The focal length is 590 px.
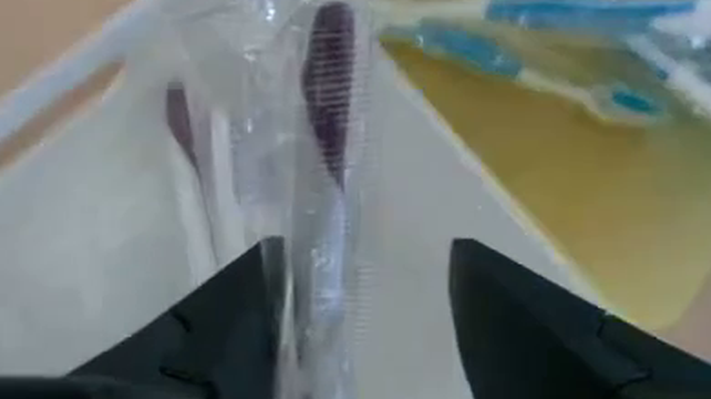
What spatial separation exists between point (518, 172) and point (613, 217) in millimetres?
48

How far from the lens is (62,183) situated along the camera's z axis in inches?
7.00

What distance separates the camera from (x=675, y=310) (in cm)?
26.0

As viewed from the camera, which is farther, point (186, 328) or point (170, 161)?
point (170, 161)

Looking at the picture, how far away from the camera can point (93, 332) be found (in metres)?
0.178

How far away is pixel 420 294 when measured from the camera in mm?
215

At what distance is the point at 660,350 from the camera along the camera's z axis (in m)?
0.069

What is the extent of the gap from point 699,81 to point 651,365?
6.19 inches

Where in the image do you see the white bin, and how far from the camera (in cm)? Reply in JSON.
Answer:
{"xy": [33, 246], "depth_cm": 17.4}

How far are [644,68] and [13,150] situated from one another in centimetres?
20.5

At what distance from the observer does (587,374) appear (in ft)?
0.214

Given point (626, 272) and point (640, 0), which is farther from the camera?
point (626, 272)

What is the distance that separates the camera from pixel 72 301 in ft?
0.580

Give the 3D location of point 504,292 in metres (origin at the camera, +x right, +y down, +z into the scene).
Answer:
(0.020, 0.013, 0.084)

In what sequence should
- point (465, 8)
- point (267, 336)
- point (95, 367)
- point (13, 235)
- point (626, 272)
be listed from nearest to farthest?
point (95, 367) < point (267, 336) < point (13, 235) < point (465, 8) < point (626, 272)

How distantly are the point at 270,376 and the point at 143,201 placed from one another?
0.112 meters

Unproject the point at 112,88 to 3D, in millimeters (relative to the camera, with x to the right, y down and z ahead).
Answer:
(-80, -36, 186)

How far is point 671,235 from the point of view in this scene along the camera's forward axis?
0.264m
